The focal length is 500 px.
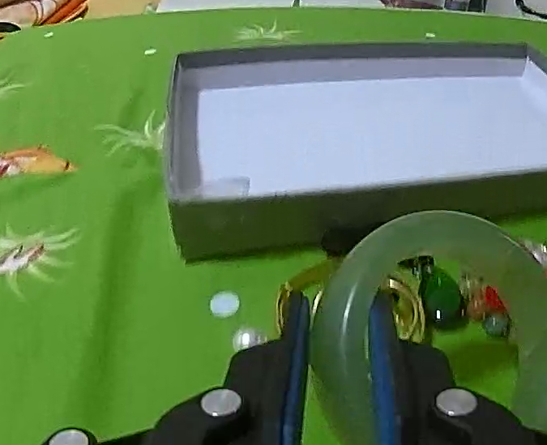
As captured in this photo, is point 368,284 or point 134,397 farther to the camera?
point 134,397

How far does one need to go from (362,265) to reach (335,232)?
0.347ft

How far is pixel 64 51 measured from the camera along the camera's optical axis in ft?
1.414

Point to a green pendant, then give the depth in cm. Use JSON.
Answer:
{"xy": [442, 297], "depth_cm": 20.0}

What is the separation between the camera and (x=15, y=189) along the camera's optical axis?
0.266 meters

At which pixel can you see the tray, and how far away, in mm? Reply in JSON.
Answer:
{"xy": [410, 127], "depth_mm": 310}

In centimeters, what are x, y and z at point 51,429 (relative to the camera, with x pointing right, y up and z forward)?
(-8.3, -7.6, 16.0)

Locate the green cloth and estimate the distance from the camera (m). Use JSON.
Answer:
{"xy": [19, 382], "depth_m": 0.174}

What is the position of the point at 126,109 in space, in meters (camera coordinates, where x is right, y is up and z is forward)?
(-0.105, 0.078, 0.336)

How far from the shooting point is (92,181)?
271mm

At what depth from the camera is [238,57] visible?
1.119ft

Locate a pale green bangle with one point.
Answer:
(537, 341)

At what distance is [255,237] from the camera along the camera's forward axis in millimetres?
223

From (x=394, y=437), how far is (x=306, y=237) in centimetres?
15.6

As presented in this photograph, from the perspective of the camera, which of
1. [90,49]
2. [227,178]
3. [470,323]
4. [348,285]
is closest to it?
[348,285]

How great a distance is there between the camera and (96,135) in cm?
30.9

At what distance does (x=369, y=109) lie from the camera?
0.328m

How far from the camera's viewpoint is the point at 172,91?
286 millimetres

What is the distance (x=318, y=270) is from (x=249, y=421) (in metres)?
0.136

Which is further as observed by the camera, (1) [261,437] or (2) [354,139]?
(2) [354,139]

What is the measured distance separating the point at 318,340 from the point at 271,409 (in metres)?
0.032
